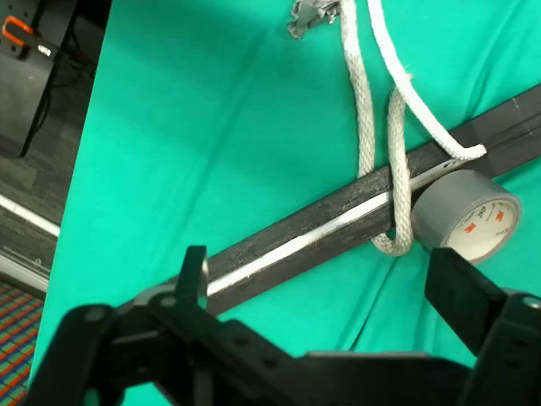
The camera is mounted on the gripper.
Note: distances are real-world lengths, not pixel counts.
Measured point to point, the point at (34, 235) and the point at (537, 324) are 1686 mm apart.
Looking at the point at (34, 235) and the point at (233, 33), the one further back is the point at (34, 235).
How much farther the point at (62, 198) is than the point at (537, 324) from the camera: 1356 mm.
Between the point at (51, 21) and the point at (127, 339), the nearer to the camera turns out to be the point at (127, 339).
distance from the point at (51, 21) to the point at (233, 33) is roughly 293 mm
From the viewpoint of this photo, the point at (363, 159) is 493 mm away.
